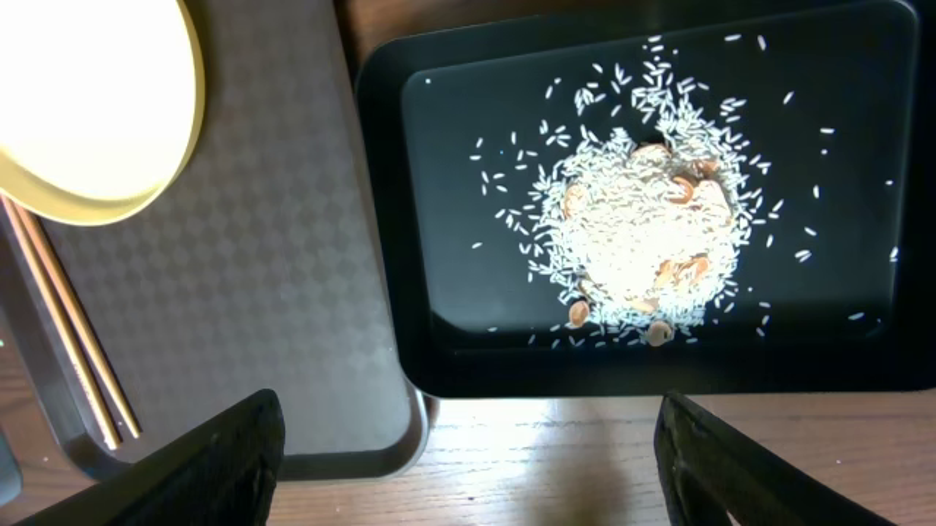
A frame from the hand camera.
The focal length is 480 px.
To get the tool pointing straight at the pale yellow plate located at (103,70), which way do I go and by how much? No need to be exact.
225 millimeters to the left, 57 millimeters up
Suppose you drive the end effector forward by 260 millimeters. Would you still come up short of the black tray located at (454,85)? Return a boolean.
false
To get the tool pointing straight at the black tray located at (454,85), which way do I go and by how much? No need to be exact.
6 millimeters to the left, 51 millimeters up
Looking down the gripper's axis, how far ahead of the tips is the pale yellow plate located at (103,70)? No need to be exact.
240 millimeters
